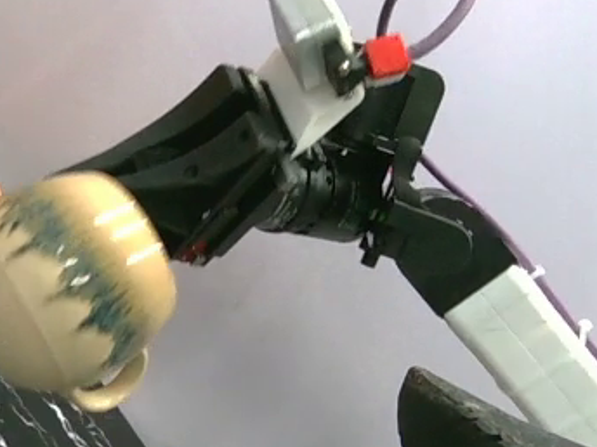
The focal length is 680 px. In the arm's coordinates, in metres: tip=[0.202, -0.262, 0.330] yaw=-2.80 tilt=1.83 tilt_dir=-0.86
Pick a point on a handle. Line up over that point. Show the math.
Handle: at (103, 397)
Where the gripper would land: left of the image
Offset right in the image: about 0.060 m
Offset up in the image: about 0.166 m
Image right, in the arm's axes = (cos(yaw), sin(yaw)) = (cos(-2.80), sin(-2.80)) = (-0.942, -0.335)
Image up, in the arm's axes = (-sin(yaw), cos(yaw)) = (0.335, -0.942)
Move = offset right * image right + offset up * image up = 0.060 * (-0.942, -0.335) + 0.166 * (0.335, -0.942) = (-0.001, -0.176) m
New position = tip + move = (0.202, -0.262) + (-0.001, -0.176) = (0.201, -0.438) m
Length of the move = sqrt((-0.001)^2 + (-0.176)^2) = 0.176 m
Lined up before moving (within 0.02 m)? 0.176 >= 0.02, so no
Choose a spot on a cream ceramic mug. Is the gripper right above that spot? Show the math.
Cream ceramic mug: at (61, 279)
Where the gripper would land: left of the image
Offset right in the image: about -0.007 m (measured in the arm's xy plane; from this camera angle, the point appears right of the landing spot)
Offset up in the image: about 0.137 m
Image right, in the arm's axes = (cos(yaw), sin(yaw)) = (cos(-2.80), sin(-2.80)) = (-0.942, -0.335)
Image up, in the arm's axes = (-sin(yaw), cos(yaw)) = (0.335, -0.942)
Move = offset right * image right + offset up * image up = -0.007 * (-0.942, -0.335) + 0.137 * (0.335, -0.942) = (0.052, -0.127) m
New position = tip + move = (0.202, -0.262) + (0.052, -0.127) = (0.254, -0.389) m
Length of the move = sqrt(0.052^2 + (-0.127)^2) = 0.137 m
Lined up (within 0.02 m)? 0.137 >= 0.02, so no
